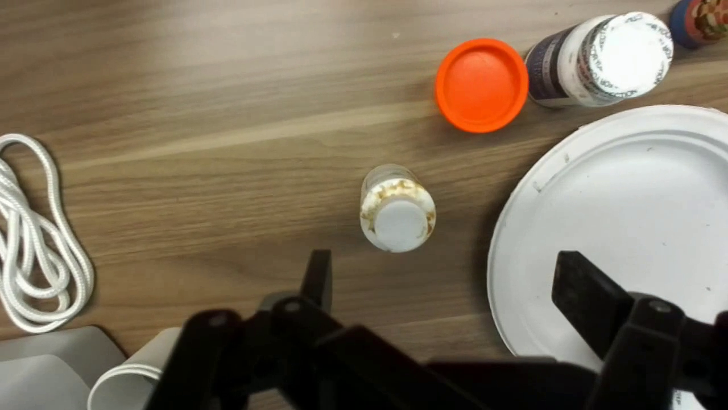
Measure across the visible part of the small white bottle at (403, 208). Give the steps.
Real size ≈ 3.9 cm
Edge pixels: (360, 208), (434, 208)
Size in the image = 434 − 360 = 74 px
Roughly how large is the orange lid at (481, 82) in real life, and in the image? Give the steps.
Real size ≈ 4.9 cm
Edge pixels: (481, 39), (481, 132)
Size in the image = 132 − 39 = 93 px
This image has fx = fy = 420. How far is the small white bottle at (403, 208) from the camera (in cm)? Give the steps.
Distance from the camera = focal length × real size ÷ size in the image = 420 × 3.9 ÷ 74 = 22.1 cm
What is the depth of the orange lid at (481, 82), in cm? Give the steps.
Distance from the camera = focal length × real size ÷ size in the image = 420 × 4.9 ÷ 93 = 22.1 cm
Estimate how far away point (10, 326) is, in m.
0.322
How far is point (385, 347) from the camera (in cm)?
9.1
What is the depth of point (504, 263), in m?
0.290
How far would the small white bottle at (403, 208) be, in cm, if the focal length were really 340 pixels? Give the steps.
Distance from the camera = focal length × real size ÷ size in the image = 340 × 3.9 ÷ 74 = 17.9 cm
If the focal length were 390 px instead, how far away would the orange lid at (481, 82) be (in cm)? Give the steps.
Distance from the camera = focal length × real size ÷ size in the image = 390 × 4.9 ÷ 93 = 20.5 cm
